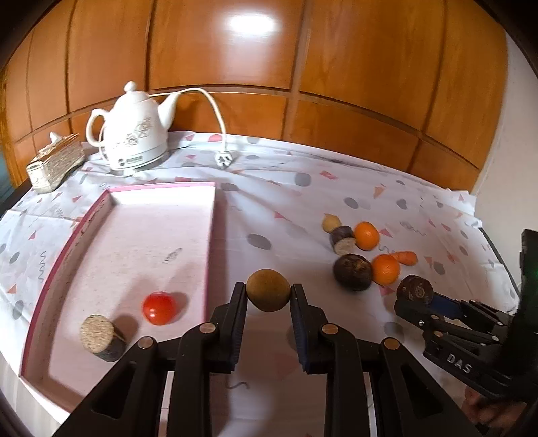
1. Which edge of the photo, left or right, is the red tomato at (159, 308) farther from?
right
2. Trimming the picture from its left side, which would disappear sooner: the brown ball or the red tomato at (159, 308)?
the red tomato
